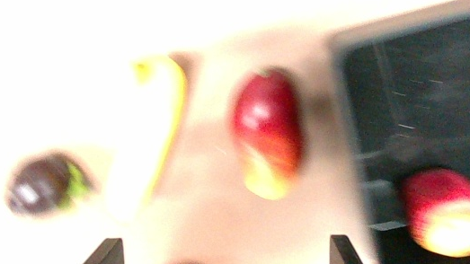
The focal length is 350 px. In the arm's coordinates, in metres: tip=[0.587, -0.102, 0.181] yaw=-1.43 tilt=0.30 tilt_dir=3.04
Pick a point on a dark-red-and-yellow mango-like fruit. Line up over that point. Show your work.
Dark-red-and-yellow mango-like fruit: at (268, 130)
Spot straight below the gripper: (249, 130)
Gap right in the picture ≈ 0.015 m
Gap up in the picture ≈ 0.001 m
Picture right, in the arm's axes = (cos(yaw), sin(yaw)) = (cos(-1.43), sin(-1.43)) = (0.140, -0.990)
Picture up, in the arm's axes = (-sin(yaw), cos(yaw)) = (0.990, 0.140)
Move = gap right × picture right + gap up × picture up = 0.015 × (0.140, -0.990) + 0.001 × (0.990, 0.140) = (0.003, -0.015) m
Target = tip + move = (0.587, -0.102) + (0.003, -0.015) = (0.590, -0.117) m
Distance to move = √(0.003² + (-0.015)²) = 0.015 m
Lined up before the move (within 0.02 m)? 0.015 < 0.02, so yes
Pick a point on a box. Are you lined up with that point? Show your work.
Box: at (446, 82)
Spot straight below the gripper: (249, 130)
Gap right in the picture ≈ 0.176 m
Gap up in the picture ≈ 0.025 m
Picture right, in the arm's axes = (cos(yaw), sin(yaw)) = (cos(-1.43), sin(-1.43)) = (0.140, -0.990)
Picture up, in the arm's axes = (-sin(yaw), cos(yaw)) = (0.990, 0.140)
Move = gap right × picture right + gap up × picture up = 0.176 × (0.140, -0.990) + 0.025 × (0.990, 0.140) = (0.049, -0.171) m
Target = tip + move = (0.587, -0.102) + (0.049, -0.171) = (0.636, -0.273) m
Distance to move = √(0.049² + (-0.171)²) = 0.178 m
Lined up (within 0.02 m)? 0.178 ≥ 0.02, so no
